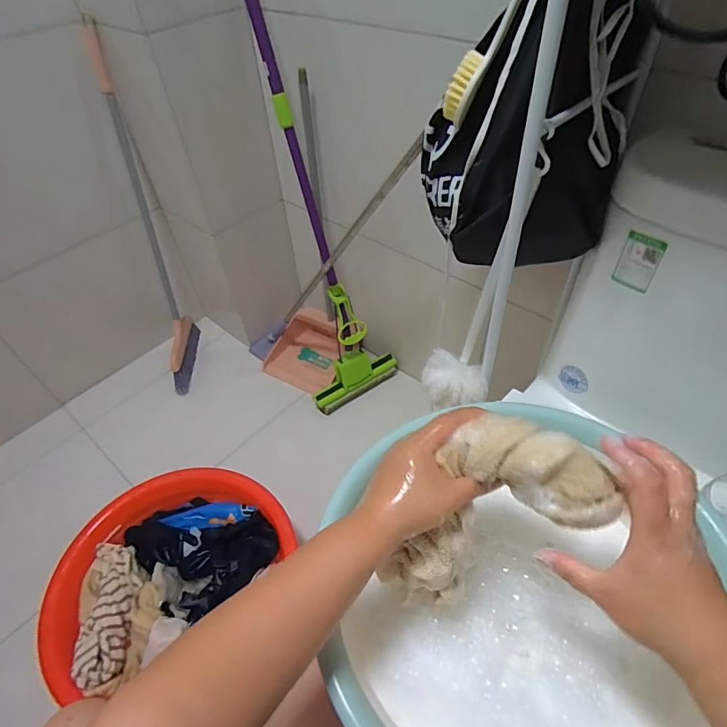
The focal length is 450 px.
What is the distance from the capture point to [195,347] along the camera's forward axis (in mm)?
1495

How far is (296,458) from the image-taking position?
127.7 cm

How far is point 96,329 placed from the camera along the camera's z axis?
162.6 centimetres

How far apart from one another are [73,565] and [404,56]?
1.260 m

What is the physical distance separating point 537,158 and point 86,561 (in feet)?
3.410

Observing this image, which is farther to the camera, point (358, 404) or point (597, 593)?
point (358, 404)

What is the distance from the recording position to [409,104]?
1085 millimetres

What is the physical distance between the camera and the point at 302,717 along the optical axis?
1.437ft

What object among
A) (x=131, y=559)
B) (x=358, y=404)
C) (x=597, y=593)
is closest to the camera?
(x=597, y=593)

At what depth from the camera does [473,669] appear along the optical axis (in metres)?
0.385

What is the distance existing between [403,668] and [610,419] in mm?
479

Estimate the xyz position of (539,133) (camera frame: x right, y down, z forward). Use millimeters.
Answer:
(176, -228, 481)

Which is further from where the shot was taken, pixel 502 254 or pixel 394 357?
pixel 394 357

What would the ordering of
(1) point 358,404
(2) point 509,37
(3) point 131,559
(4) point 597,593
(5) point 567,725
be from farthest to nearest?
(1) point 358,404 > (3) point 131,559 > (2) point 509,37 > (5) point 567,725 > (4) point 597,593

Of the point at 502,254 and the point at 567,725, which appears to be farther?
the point at 502,254

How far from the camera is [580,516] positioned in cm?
31.7

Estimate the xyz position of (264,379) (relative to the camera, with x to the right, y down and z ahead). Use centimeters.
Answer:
(-35.3, 6.4, 157.7)

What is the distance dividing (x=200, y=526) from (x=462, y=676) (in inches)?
26.44

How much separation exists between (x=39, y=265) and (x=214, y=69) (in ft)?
2.542

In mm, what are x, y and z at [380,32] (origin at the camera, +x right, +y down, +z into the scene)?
(33, -675, 1004)

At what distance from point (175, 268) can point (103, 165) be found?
332mm

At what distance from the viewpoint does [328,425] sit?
4.304 ft

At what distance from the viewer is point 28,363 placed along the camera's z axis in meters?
1.529
